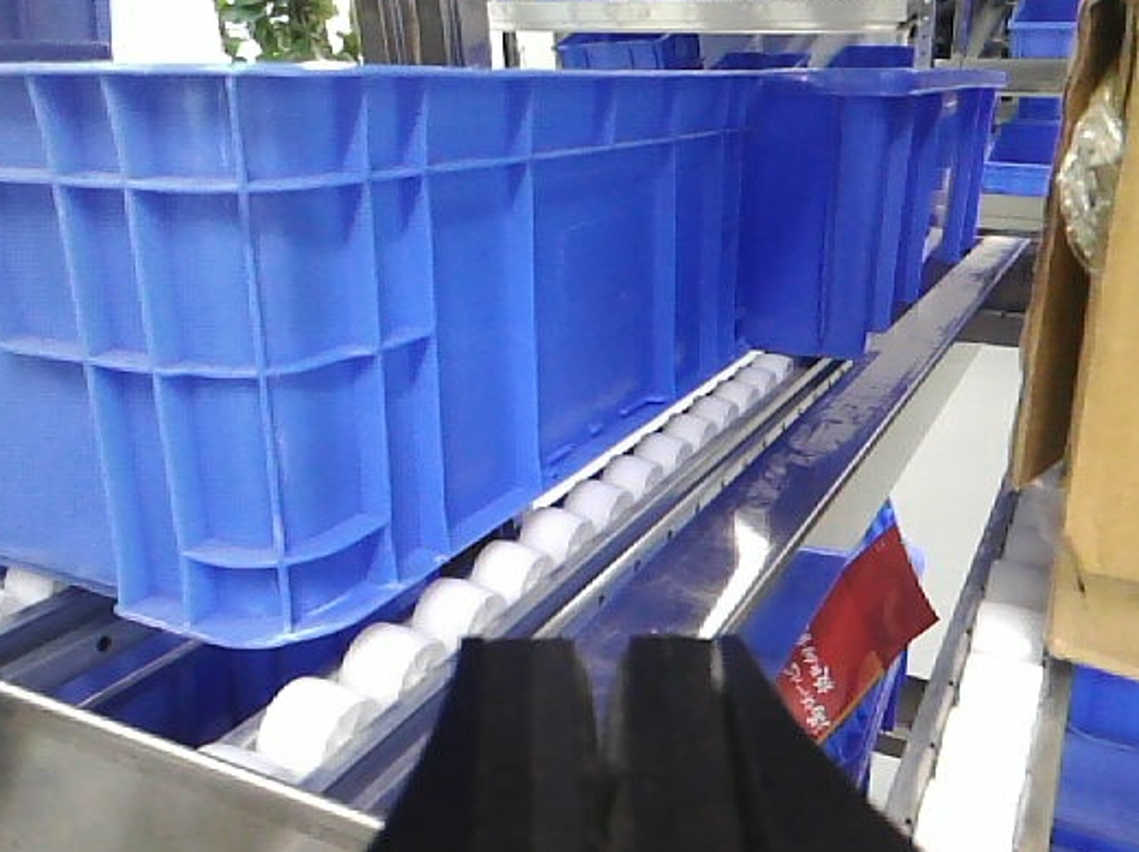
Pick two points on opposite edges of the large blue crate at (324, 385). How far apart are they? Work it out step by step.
Real size ≈ 15.9 cm
Opposite edges: (323, 633), (327, 71)
Size in the image = √((327 − 323)² + (633 − 71)²) = 562 px
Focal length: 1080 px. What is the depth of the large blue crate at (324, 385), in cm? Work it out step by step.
Distance = focal length × real size / size in the image = 1080 × 15.9 / 562 = 30.6 cm
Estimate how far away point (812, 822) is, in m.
0.079
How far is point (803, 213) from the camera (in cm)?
64.2
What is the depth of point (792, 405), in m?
0.651
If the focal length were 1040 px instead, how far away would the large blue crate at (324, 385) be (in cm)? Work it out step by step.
Distance = focal length × real size / size in the image = 1040 × 15.9 / 562 = 29.4 cm
